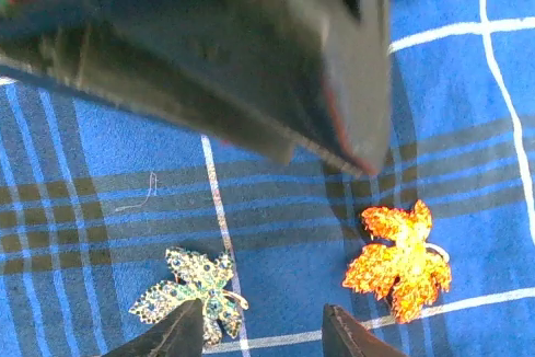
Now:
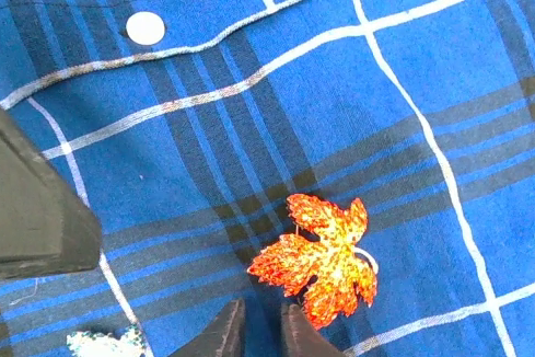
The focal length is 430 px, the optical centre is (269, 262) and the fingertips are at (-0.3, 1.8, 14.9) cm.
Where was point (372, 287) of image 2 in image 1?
[447, 274]
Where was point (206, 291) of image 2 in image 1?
[301, 234]
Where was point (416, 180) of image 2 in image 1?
[497, 174]
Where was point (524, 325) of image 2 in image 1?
out of view
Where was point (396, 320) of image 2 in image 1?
[461, 293]
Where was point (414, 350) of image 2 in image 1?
[470, 322]
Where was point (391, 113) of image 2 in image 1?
[490, 110]
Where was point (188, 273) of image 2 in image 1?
[289, 214]
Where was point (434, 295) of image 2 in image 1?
[497, 275]
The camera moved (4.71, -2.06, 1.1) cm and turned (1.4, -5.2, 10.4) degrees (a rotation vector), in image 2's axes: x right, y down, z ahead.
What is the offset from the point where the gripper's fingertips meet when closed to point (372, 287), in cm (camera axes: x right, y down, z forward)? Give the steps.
In image 1: (447, 274)
Lens distortion: small
Without the rotation = (447, 274) rotated by (-1.4, 5.2, -10.4) degrees = (495, 248)
Parallax in x = 495 - 372 = 123 px
Pixels from centre = 495 - 269 = 226 px
Depth = (focal length * move right - pixels from centre * move ahead) / parallax = (430 * 4.71 - 226 * 1.1) / 123 = (2025.3 - 248.6) / 123 = 1776.7 / 123 = 14.4 cm
Right of the camera = (x - centre x) * depth / focal length = (372 - 269) * 14.4 / 430 = 3.4 cm
Down from the camera = (y - centre y) * depth / focal length = (287 - 262) * 14.4 / 430 = 0.8 cm
Offset = (right, down, depth) - fingertips = (3.4, 0.8, 14.4) - (-0.3, 1.8, 14.9) = (3.7, -1.0, -0.5) cm
Between the fingers? maybe
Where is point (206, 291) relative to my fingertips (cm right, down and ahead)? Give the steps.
In image 1: (301, 234)
Lens distortion: small
Without the rotation = (301, 234) rotated by (-1.4, 5.2, -10.4) degrees = (336, 235)
Parallax in x = 336 - 206 = 130 px
Pixels from centre = 336 - 269 = 67 px
Depth = (focal length * move right - pixels from centre * move ahead) / parallax = (430 * 4.71 - 67 * 1.1) / 130 = (2025.3 - 73.7) / 130 = 1951.6 / 130 = 15.0 cm
Right of the camera = (x - centre x) * depth / focal length = (206 - 269) * 15.0 / 430 = -2.2 cm
Down from the camera = (y - centre y) * depth / focal length = (291 - 262) * 15.0 / 430 = 1.0 cm
Offset = (right, down, depth) - fingertips = (-2.2, 1.0, 15.0) - (-0.3, 1.8, 14.9) = (-1.9, -0.8, 0.1) cm
Between the fingers? maybe
